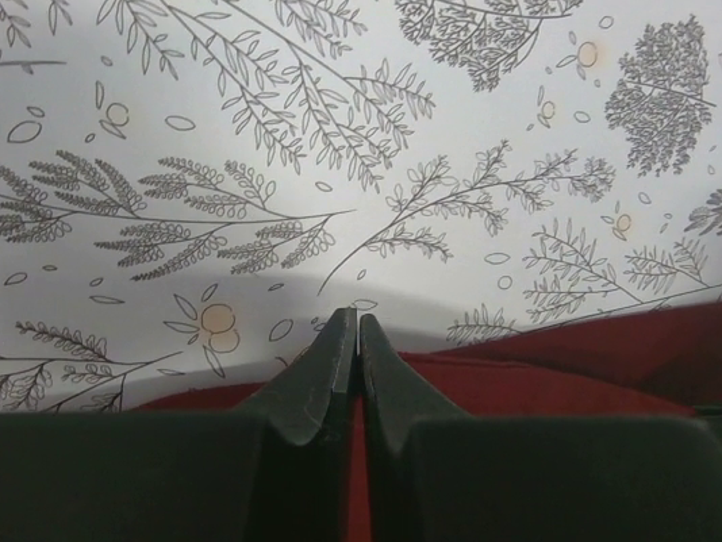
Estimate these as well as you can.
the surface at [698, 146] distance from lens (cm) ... 23
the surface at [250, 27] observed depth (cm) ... 15
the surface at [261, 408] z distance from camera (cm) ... 8
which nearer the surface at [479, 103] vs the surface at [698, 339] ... surface at [479, 103]
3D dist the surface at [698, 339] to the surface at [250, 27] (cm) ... 24
